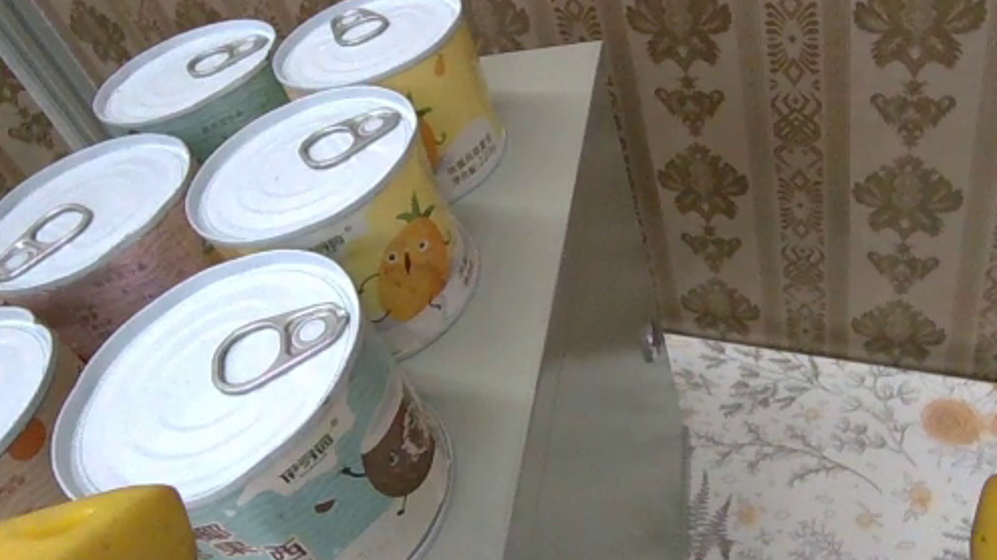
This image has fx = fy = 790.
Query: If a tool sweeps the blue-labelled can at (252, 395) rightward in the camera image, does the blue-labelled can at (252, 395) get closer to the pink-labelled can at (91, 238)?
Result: no
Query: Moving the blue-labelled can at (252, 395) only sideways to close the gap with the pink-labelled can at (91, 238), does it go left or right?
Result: left
